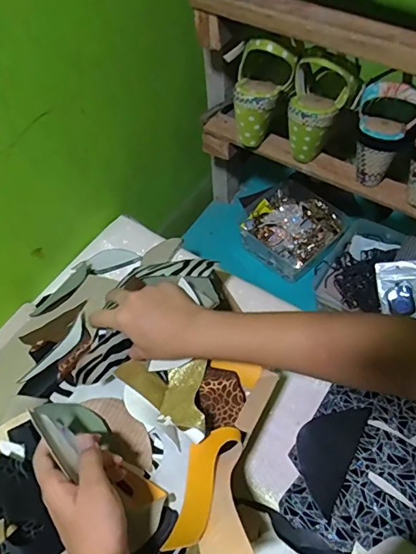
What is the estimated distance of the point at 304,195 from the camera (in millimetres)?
900

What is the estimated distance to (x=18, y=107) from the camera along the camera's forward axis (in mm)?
505

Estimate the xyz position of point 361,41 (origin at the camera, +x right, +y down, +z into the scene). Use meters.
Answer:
(0.163, -0.249, 0.484)

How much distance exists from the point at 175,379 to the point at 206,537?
0.160 metres

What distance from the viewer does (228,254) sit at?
2.886ft

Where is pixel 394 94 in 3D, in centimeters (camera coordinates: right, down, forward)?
(21.4, -21.0, 52.3)

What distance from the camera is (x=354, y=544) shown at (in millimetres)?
497

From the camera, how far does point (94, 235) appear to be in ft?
2.421

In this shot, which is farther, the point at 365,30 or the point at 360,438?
the point at 360,438

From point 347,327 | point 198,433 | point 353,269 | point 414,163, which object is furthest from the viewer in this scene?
point 353,269

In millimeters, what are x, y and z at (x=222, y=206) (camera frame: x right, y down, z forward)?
(30, -148, 960)

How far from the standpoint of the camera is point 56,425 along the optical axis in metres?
0.408

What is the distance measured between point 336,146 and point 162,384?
66.4 cm

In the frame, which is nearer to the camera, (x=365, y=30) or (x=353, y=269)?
(x=365, y=30)

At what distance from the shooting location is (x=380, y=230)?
32.36 inches

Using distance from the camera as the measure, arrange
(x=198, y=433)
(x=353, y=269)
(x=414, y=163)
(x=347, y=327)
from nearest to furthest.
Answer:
(x=347, y=327) < (x=198, y=433) < (x=414, y=163) < (x=353, y=269)

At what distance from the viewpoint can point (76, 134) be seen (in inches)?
23.87

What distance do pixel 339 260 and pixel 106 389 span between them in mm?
487

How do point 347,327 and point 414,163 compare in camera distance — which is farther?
point 414,163

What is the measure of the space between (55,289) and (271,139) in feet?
1.278

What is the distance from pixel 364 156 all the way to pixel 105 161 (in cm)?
37.8

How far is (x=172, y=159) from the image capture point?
2.787 ft

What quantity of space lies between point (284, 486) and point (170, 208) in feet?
1.855
